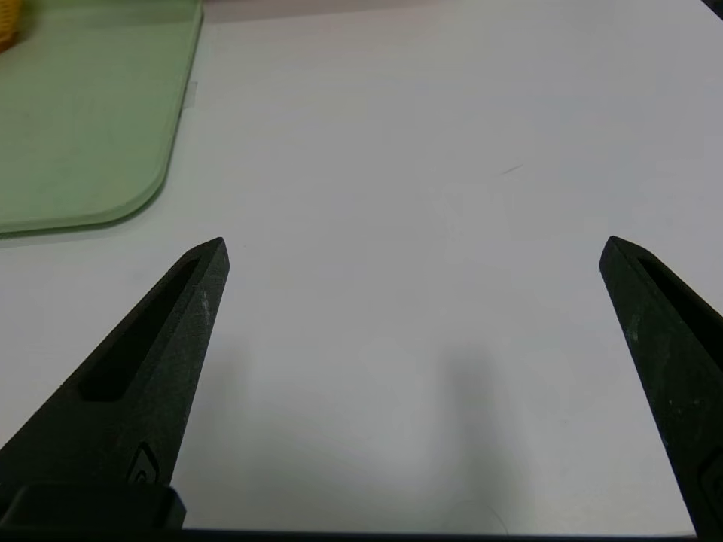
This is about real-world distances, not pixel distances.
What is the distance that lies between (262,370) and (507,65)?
0.268 metres

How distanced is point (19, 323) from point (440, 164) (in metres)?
0.229

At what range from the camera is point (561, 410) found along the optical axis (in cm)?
19.2

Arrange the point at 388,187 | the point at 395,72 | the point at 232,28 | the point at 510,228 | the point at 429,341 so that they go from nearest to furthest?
the point at 429,341
the point at 510,228
the point at 388,187
the point at 395,72
the point at 232,28

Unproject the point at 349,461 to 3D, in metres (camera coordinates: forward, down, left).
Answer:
(0.185, 0.072, 0.004)

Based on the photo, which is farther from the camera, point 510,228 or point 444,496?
point 510,228

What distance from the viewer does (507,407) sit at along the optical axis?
0.637 feet

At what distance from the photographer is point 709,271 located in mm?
227

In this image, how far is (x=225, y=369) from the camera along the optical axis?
0.211 m

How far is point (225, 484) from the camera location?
18.3cm

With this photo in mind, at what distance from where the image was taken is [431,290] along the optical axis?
9.03 inches

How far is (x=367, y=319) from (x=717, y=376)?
15.7 centimetres

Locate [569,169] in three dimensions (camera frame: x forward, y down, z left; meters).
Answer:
(0.273, -0.057, -0.118)

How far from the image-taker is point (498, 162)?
0.280 metres

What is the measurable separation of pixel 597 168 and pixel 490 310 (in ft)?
0.389

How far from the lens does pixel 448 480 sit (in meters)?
0.179

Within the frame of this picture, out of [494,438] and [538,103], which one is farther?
[538,103]

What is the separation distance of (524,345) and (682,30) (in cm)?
30.6

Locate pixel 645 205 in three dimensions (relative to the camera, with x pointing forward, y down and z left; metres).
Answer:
(0.254, -0.034, -0.150)

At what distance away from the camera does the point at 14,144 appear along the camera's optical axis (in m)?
0.309

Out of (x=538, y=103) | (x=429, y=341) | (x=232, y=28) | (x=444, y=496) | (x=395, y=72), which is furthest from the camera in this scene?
(x=232, y=28)

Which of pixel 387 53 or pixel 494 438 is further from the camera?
pixel 387 53

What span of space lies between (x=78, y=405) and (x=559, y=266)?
21.3cm
